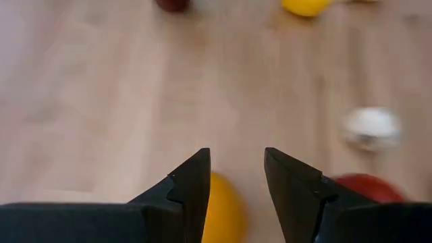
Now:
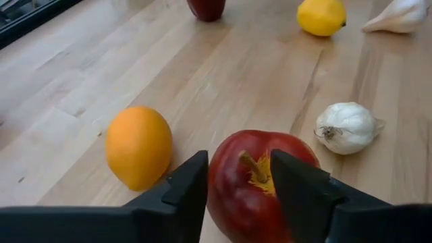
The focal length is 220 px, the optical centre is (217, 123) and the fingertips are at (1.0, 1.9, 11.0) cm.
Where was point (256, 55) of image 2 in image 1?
[254, 50]
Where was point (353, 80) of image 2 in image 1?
[349, 69]
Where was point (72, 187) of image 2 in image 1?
out of view
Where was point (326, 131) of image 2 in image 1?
[363, 138]
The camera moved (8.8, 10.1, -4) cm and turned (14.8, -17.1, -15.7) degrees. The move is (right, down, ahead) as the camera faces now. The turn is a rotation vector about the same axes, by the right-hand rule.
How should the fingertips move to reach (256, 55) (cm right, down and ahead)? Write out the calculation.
In image 1: (254, 50)
Lens distortion: small
Corrected for the turn = (254, 50) rotated by (-14.8, 17.1, 15.7) degrees = (336, 127)
Parallax in x = 336 − 256 = 80 px
Pixels from centre = 336 − 217 = 119 px
Depth = (focal length × move right − pixels from centre × move ahead) ÷ parallax = (220 × 8.8 − 119 × (-4)) ÷ 80 = (1936 − (-476)) ÷ 80 = 2412 ÷ 80 = 30.1 cm
Right of the camera ≈ 5.4 cm
Down from the camera ≈ -9.5 cm
From the fingertips = (right, down, depth) − fingertips = (5.4, -9.5, 30.1) − (1.0, 1.9, 11.0) = (4.4, -11.4, 19.1) cm
Between the fingers? no
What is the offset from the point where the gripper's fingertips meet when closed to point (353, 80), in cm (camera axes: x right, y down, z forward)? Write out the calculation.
In image 1: (349, 69)
Lens distortion: small
Corrected for the turn = (349, 69) rotated by (-14.8, 17.1, 15.7) degrees = (464, 178)
Parallax in x = 464 − 353 = 111 px
Pixels from centre = 464 − 217 = 247 px
Depth = (focal length × move right − pixels from centre × move ahead) ÷ parallax = (220 × 8.8 − 247 × (-4)) ÷ 111 = (1936 − (-988)) ÷ 111 = 2924 ÷ 111 = 26.3 cm
Right of the camera ≈ 16.4 cm
Down from the camera ≈ -5.3 cm
From the fingertips = (right, down, depth) − fingertips = (16.4, -5.3, 26.3) − (1.0, 1.9, 11.0) = (15.4, -7.2, 15.3) cm
Between the fingers? no
